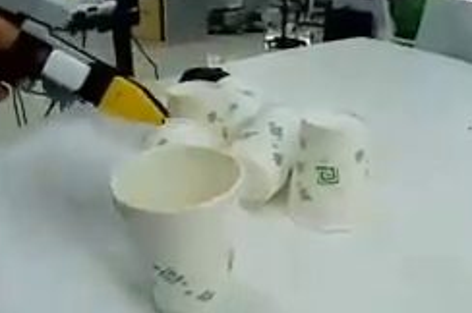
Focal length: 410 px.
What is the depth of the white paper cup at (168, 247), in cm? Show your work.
Physical size ≈ 10.2 cm
Opposite edges: (162, 311), (180, 146)
Size in pixels = √((180 − 162)² + (311 − 146)²) = 166 px
Depth = focal length × physical size ÷ size in pixels = 410 × 10.2 ÷ 166 = 25.2 cm
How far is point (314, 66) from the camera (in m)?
0.838
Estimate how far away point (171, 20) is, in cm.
452.9
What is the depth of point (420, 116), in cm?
59.5
